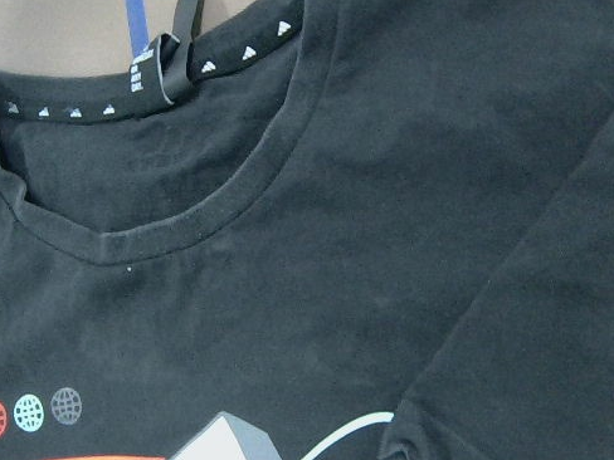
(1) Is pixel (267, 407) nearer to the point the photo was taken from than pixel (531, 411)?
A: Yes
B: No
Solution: B: No
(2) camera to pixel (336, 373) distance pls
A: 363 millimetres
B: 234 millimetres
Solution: B: 234 millimetres
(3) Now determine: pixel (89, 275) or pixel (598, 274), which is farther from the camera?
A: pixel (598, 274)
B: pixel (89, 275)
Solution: B: pixel (89, 275)
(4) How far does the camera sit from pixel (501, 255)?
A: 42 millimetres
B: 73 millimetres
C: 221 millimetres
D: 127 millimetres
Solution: C: 221 millimetres
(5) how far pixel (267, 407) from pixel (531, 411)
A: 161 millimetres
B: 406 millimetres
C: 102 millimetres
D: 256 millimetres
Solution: C: 102 millimetres
